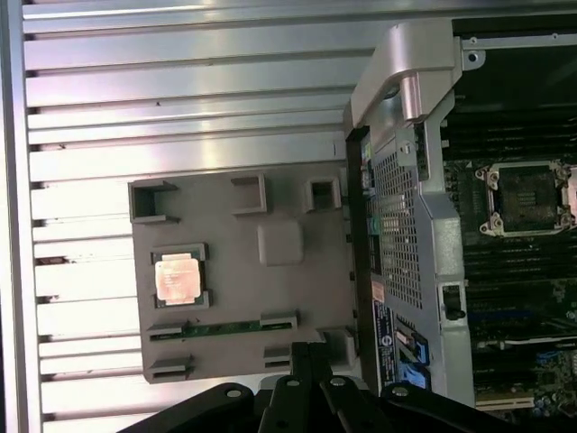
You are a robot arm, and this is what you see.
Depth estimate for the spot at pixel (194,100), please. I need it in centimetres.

37.8

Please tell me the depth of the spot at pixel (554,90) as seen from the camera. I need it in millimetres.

316

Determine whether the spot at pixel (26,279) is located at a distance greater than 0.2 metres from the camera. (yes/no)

Yes

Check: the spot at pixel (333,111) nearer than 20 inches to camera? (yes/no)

Yes

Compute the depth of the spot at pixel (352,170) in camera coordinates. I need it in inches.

14.2

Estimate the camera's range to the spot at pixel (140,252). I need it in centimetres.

36.2

